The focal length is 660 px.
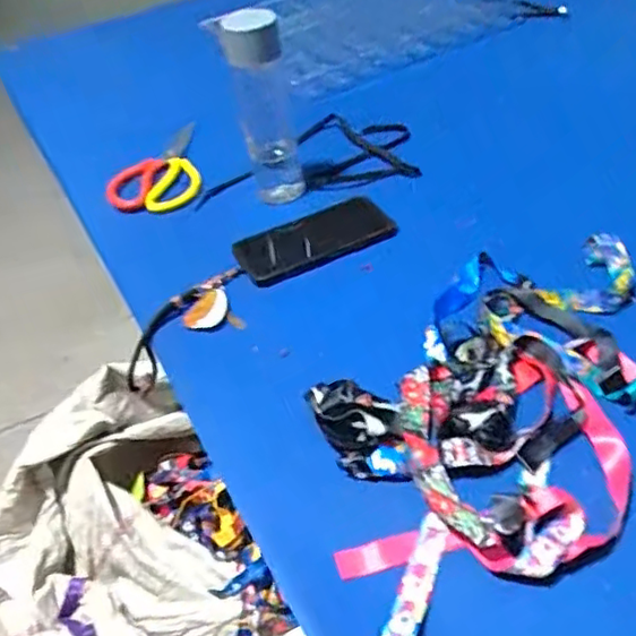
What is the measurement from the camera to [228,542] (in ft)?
2.994

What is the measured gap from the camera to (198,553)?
3.072ft

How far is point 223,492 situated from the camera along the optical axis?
92.2cm

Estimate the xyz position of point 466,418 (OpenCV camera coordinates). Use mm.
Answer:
(109, 74, 483)

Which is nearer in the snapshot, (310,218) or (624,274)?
(624,274)

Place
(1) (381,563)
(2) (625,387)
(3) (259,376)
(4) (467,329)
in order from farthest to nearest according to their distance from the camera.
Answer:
(3) (259,376) > (4) (467,329) > (2) (625,387) > (1) (381,563)

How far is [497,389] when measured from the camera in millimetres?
535

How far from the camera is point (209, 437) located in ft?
2.416

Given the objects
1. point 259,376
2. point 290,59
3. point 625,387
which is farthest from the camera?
point 290,59

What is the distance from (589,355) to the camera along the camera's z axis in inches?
21.57

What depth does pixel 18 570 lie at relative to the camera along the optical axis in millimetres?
921

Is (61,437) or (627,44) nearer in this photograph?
(61,437)

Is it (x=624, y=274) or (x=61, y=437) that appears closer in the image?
(x=624, y=274)

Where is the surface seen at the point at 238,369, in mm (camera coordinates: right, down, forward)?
(-82, 53, 684)

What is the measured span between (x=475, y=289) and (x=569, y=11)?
2.314 ft

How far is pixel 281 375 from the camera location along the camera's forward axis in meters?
0.703

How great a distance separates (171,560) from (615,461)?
0.676m

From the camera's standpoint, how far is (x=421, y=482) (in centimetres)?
44.9

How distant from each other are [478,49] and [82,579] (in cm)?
101.1

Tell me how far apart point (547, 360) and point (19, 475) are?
2.410 feet

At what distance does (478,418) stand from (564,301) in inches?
7.01

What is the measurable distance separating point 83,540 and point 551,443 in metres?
0.706

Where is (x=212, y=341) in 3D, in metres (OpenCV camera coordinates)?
(-0.104, 0.023, 0.658)
